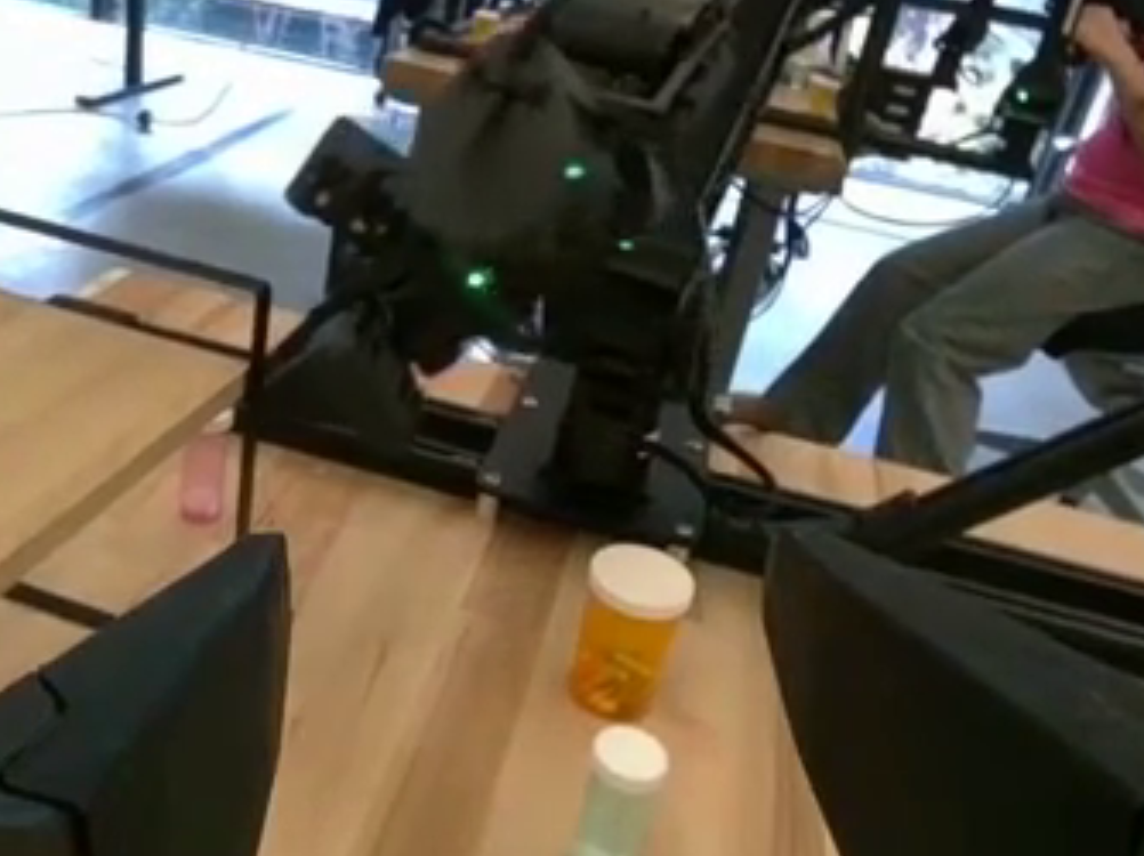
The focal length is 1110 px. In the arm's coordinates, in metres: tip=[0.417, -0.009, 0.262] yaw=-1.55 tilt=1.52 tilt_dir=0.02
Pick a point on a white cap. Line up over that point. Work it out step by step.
White cap: at (638, 580)
Where the gripper would land: below the picture
Offset right in the picture ≈ 0.113 m
Offset up in the picture ≈ 0.314 m
Picture right, in the arm's axes = (cos(yaw), sin(yaw)) = (cos(-1.55), sin(-1.55)) = (0.021, -1.000)
Picture up, in the arm's axes = (-sin(yaw), cos(yaw)) = (1.000, 0.021)
Move = offset right × picture right + offset up × picture up = 0.113 × (0.021, -1.000) + 0.314 × (1.000, 0.021) = (0.316, -0.106) m
Goal = tip + move = (0.417, -0.009) + (0.316, -0.106) = (0.733, -0.115) m
Distance to move = √(0.316² + (-0.106)²) = 0.333 m
Lined up before the move (within 0.02 m)? 0.333 ≥ 0.02, so no
